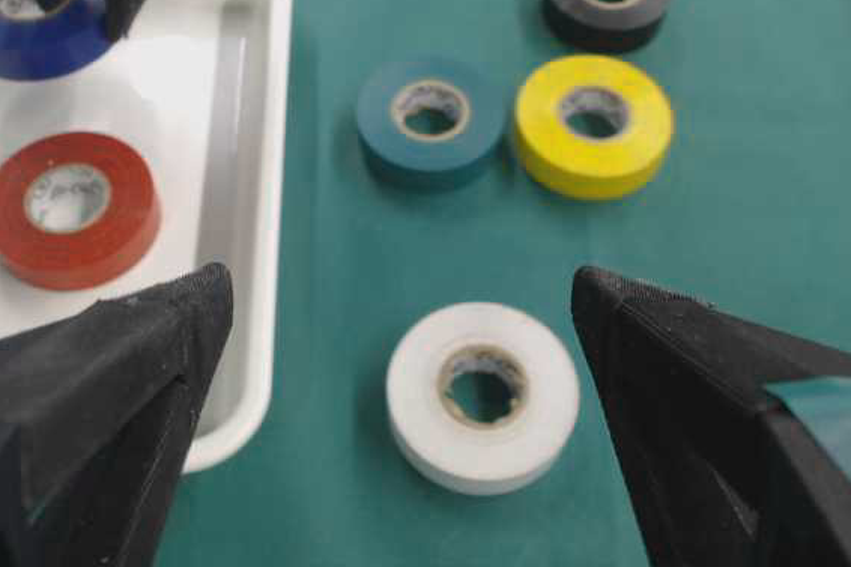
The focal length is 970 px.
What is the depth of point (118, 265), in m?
0.430
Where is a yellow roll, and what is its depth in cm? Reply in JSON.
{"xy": [584, 167], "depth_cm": 44.9}
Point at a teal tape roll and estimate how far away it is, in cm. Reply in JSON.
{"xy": [408, 155], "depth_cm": 45.1}
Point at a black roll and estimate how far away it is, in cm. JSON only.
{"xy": [614, 20], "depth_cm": 50.1}
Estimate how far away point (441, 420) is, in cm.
38.2
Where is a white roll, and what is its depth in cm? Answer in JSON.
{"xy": [468, 456], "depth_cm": 37.5}
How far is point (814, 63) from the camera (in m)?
0.514
